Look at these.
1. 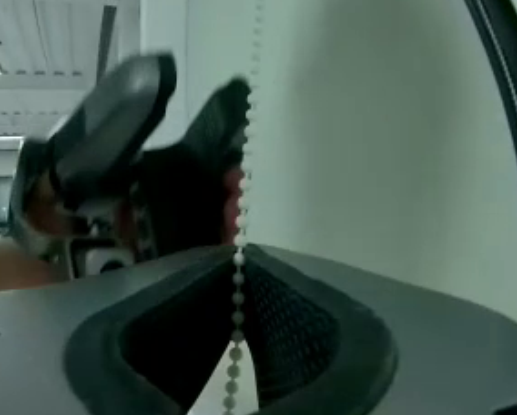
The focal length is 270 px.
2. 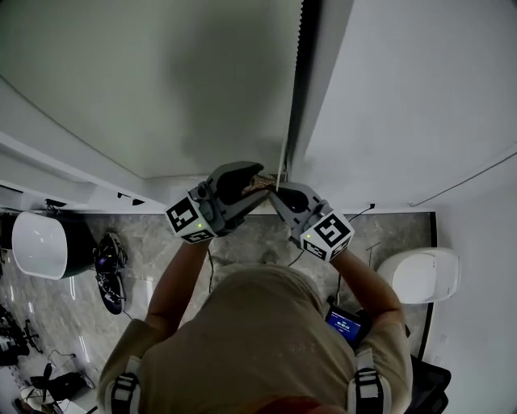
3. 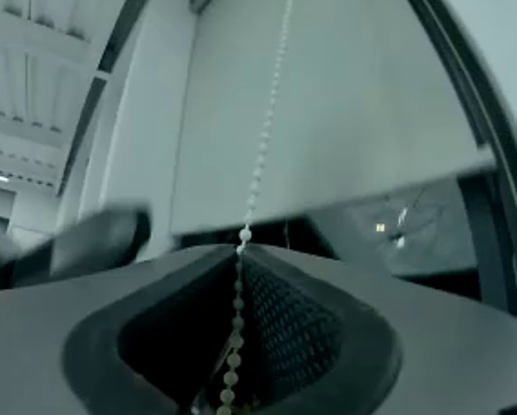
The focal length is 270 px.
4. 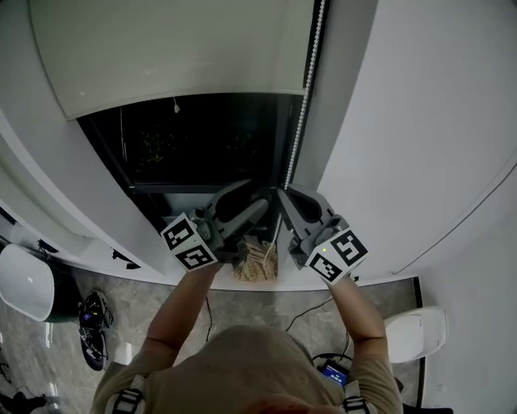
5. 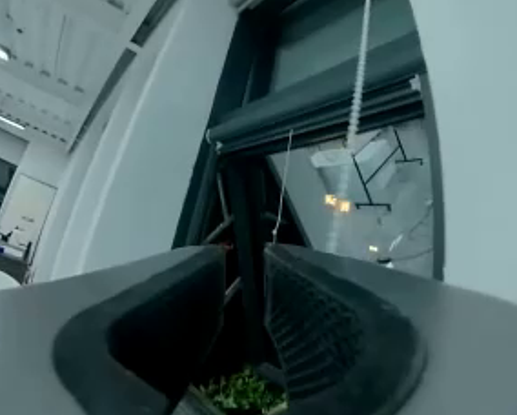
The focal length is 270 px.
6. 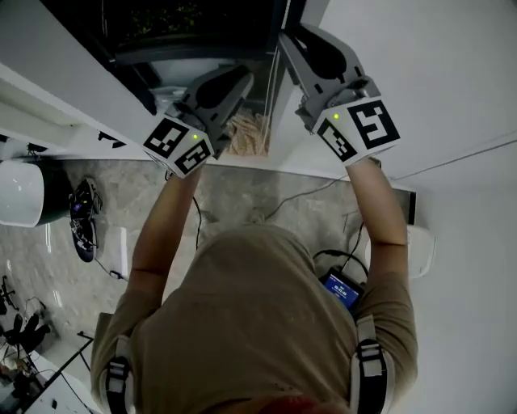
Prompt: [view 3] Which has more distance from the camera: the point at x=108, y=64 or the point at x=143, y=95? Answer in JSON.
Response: {"result": "point at x=108, y=64"}

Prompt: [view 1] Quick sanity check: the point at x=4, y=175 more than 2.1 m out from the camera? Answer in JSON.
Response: {"result": true}

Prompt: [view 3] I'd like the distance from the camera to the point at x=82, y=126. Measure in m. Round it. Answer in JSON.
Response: {"result_m": 2.5}

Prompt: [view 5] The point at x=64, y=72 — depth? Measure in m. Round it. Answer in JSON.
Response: {"result_m": 2.5}

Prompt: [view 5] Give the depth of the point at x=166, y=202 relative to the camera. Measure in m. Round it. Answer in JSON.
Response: {"result_m": 0.8}

